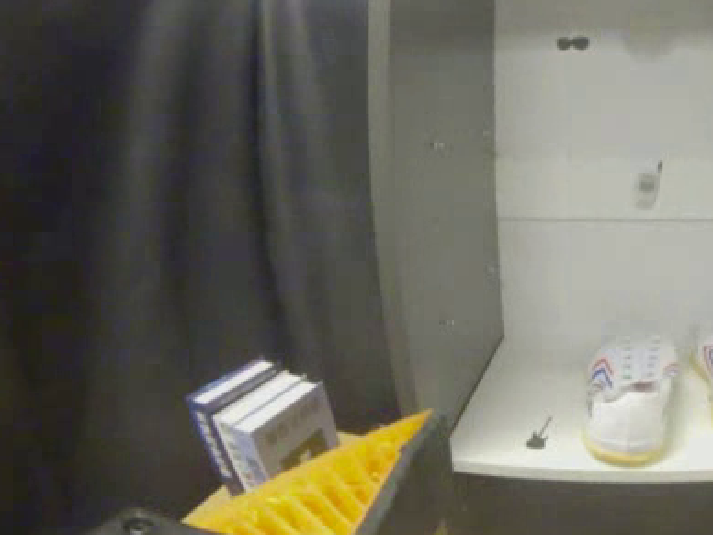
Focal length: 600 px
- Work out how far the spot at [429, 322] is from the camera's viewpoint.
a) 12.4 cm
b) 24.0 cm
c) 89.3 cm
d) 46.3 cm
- d
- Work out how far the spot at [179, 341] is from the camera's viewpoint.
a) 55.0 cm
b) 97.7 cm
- b
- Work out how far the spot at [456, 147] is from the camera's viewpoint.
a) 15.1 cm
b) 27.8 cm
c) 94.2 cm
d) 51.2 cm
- d
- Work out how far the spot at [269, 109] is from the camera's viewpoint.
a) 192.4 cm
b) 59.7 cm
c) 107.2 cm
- c
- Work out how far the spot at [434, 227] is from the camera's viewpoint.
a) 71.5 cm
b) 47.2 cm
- b
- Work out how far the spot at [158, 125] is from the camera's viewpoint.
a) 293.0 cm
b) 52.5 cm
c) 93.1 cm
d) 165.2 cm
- c
